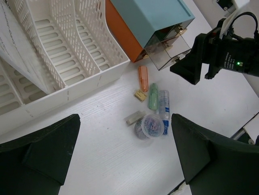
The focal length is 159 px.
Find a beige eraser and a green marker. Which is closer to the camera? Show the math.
Beige eraser: at (134, 118), depth ≈ 41.9 cm
Green marker: at (153, 95), depth ≈ 46.7 cm
Compare the depths: 41.9 < 46.7
Closer: beige eraser
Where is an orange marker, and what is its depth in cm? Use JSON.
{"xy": [142, 78], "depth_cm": 47.4}
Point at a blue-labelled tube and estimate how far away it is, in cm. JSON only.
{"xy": [164, 105], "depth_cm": 45.2}
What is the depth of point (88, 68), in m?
0.40
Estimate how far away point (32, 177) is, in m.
0.08
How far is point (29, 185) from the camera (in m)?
0.08
